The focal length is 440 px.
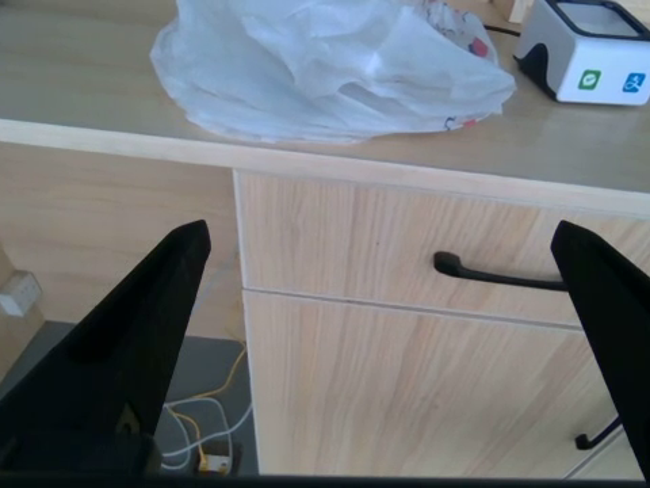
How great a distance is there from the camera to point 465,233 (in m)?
0.327

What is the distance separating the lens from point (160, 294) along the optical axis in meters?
0.098

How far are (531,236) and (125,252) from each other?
3.242ft

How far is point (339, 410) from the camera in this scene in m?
0.536

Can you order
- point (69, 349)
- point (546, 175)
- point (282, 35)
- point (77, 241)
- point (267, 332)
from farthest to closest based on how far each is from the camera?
point (77, 241)
point (267, 332)
point (546, 175)
point (282, 35)
point (69, 349)

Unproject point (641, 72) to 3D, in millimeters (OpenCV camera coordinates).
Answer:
(284, -154, 382)

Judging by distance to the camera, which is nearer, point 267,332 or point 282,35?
point 282,35

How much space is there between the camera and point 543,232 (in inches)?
12.46

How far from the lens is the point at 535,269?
0.342 metres

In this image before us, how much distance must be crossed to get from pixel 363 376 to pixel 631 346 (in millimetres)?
405

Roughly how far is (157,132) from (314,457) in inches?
20.50

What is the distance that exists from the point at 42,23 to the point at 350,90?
0.393 metres

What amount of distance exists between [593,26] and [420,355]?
0.346 m

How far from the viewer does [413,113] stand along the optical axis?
0.284 m

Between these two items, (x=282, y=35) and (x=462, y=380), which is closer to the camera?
(x=282, y=35)

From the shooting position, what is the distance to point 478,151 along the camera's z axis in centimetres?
31.4

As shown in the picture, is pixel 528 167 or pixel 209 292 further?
pixel 209 292

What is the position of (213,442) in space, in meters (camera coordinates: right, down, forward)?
(-0.274, 0.493, 1.112)

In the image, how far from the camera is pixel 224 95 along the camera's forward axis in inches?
11.13

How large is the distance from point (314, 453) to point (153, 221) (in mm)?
626

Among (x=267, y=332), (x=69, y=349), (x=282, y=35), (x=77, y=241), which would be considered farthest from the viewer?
(x=77, y=241)

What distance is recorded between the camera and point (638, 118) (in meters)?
0.386

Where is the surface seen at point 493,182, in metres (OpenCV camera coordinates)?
(0.113, -0.041, 0.291)
